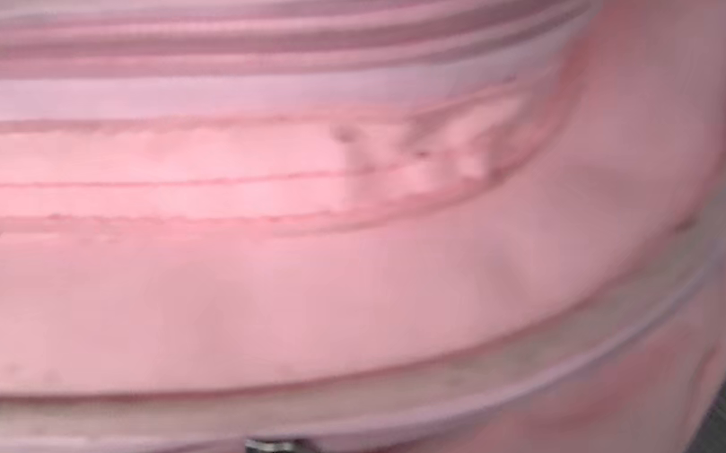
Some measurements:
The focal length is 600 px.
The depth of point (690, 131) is 0.098 m.
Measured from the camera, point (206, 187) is 0.080 m away.
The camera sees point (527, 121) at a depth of 0.087 m.
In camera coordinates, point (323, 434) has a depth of 0.085 m.
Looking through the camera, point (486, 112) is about 0.084 m away.
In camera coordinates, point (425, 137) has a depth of 0.082 m.
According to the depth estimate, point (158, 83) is 0.075 m from the camera.
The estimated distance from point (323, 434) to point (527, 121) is 0.049 m.
